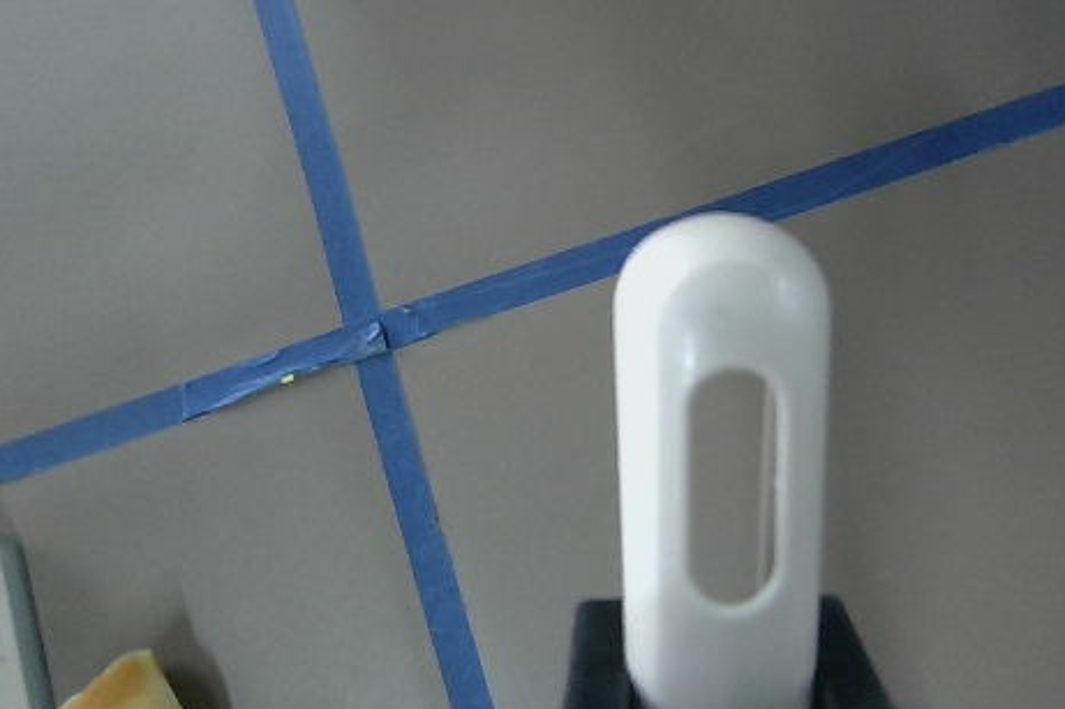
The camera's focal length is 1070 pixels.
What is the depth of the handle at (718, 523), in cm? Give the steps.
Physical size ≈ 2.5 cm
Opposite edges: (622, 523), (821, 523)
Size in the image = 821 - 622 = 199 px
Depth = focal length × physical size / size in the image = 1070 × 2.5 / 199 = 13.4 cm
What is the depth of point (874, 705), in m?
0.126
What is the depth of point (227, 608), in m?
0.268
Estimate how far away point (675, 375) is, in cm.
12.8
